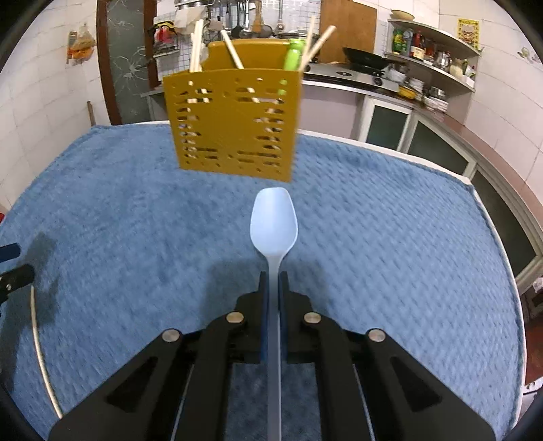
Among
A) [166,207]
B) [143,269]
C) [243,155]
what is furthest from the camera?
[243,155]

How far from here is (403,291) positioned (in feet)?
0.491

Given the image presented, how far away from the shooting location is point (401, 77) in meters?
1.039

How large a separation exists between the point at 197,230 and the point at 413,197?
0.274 metres

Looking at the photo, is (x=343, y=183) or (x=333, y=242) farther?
(x=343, y=183)

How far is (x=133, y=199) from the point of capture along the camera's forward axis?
21.4cm

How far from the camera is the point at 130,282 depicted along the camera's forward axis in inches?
5.69

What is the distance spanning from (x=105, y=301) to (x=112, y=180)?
20.1cm

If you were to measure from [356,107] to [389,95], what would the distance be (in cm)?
21.6

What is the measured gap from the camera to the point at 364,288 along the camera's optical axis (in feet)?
0.503

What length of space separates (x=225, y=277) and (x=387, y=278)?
0.138 m

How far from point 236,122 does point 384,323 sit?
0.762ft

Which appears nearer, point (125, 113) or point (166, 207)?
point (166, 207)

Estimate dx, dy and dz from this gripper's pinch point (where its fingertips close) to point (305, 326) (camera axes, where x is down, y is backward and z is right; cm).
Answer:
(0.2, 5.8, 1.2)

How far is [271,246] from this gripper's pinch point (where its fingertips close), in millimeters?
25

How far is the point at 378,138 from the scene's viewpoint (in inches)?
41.13

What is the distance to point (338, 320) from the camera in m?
0.136

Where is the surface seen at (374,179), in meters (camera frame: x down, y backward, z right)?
(-0.060, -0.259, 0.141)

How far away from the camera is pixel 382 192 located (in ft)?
0.790

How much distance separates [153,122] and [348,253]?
1.666ft

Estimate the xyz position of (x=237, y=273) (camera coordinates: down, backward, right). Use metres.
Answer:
(0.040, -0.160, -0.027)

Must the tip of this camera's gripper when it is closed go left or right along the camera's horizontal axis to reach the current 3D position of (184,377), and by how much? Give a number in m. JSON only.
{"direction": "left", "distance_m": 0.031}

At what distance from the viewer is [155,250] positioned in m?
0.168

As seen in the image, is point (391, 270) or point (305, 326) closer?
point (305, 326)

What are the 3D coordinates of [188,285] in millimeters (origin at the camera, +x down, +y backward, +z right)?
(49, -149, -65)

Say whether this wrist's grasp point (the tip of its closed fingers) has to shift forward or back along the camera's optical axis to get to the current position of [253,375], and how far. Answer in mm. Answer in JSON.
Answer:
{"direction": "back", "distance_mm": 22}

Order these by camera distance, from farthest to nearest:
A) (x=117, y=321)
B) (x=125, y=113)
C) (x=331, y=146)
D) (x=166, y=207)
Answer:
(x=125, y=113) → (x=331, y=146) → (x=166, y=207) → (x=117, y=321)
